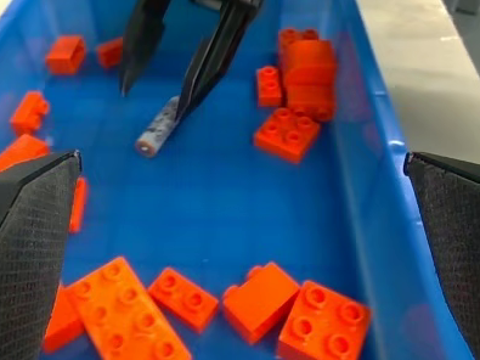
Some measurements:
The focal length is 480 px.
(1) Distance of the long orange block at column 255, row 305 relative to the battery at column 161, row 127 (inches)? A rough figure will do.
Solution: Around 5 in.
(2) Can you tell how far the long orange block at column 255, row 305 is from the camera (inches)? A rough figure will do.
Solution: Around 8 in.
